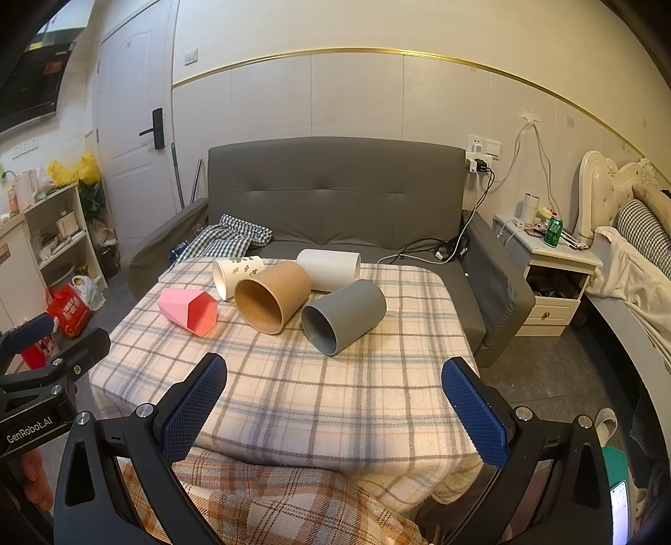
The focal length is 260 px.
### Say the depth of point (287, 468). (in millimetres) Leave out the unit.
192

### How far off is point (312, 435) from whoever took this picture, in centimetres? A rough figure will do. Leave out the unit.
23

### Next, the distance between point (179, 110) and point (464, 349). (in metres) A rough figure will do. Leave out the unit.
1.58

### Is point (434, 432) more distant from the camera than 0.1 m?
Yes.

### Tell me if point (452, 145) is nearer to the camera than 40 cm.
No.

